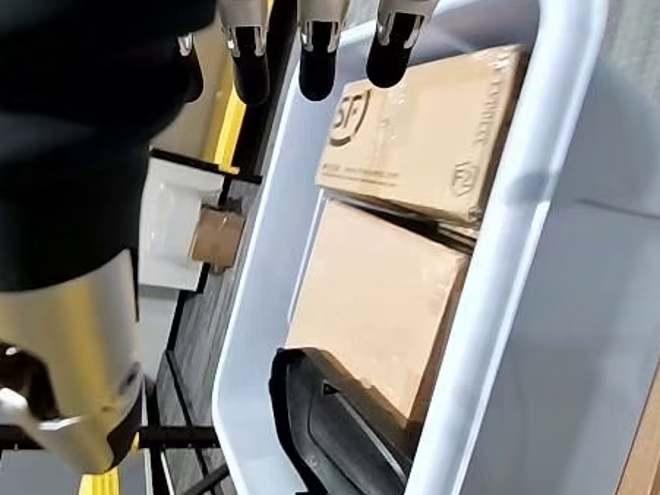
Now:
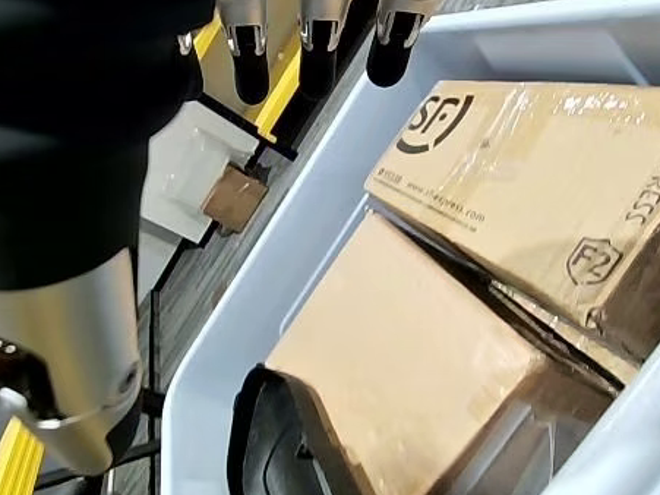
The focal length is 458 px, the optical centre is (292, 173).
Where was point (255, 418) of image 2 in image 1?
[288, 394]
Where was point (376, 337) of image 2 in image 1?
[359, 291]
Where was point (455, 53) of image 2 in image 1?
[348, 62]
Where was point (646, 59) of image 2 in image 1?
[459, 36]
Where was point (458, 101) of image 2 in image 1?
[362, 96]
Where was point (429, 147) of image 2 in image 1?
[351, 136]
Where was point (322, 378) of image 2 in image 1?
[329, 340]
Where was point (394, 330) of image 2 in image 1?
[369, 280]
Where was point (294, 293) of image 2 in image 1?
[290, 286]
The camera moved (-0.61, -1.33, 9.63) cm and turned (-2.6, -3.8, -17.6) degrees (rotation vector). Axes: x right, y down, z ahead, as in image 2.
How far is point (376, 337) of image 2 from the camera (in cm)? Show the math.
In image 1: (359, 291)
Lens distortion: small
Without the rotation = (359, 291) rotated by (2.6, 3.8, 17.6) degrees = (353, 290)
Disparity in y = 290 − 337 = -47 px
Pixels from centre = 290 − 173 = 117 px
Depth = (focal length × move down − pixels from centre × move ahead) ÷ disparity = (458 × (-1.33) − 117 × 9.63) ÷ (-47) = (-609.14 − 1126.71) ÷ (-47) = -1735.85 ÷ (-47) = 36.9 cm
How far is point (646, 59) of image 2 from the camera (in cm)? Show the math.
In image 1: (459, 36)
Lens distortion: small
Without the rotation = (459, 36) rotated by (2.6, 3.8, 17.6) degrees = (535, 73)
Disparity in x = 535 − 646 = -111 px
Pixels from centre = 535 − 292 = 243 px
Depth = (focal length × move right − pixels from centre × move ahead) ÷ disparity = (458 × (-0.61) − 243 × 9.63) ÷ (-111) = (-279.38 − 2340.09) ÷ (-111) = -2619.47 ÷ (-111) = 23.6 cm
